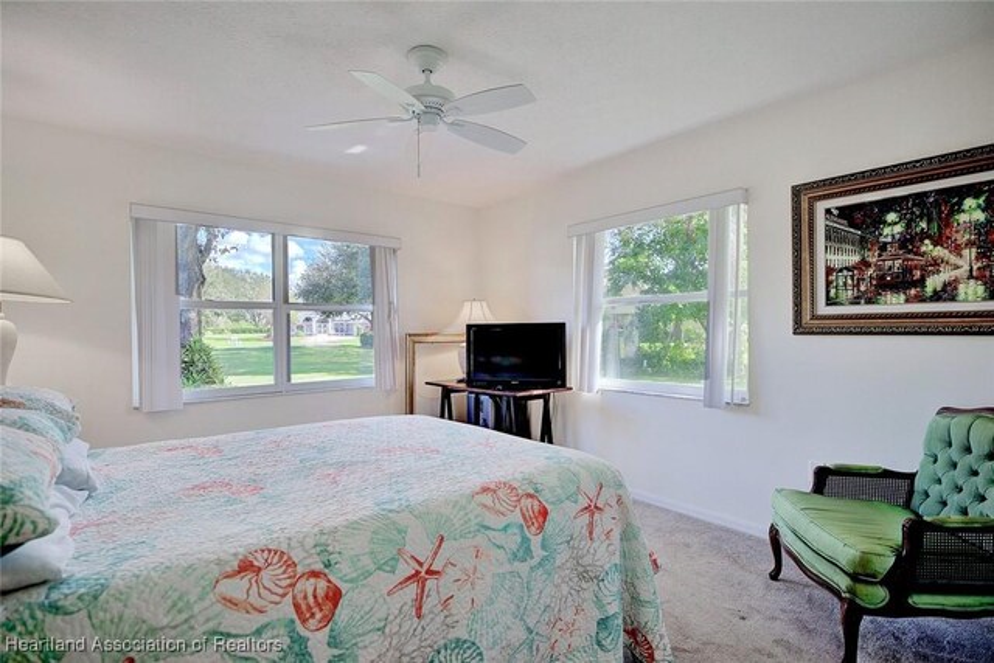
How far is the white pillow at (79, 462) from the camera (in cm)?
143.8
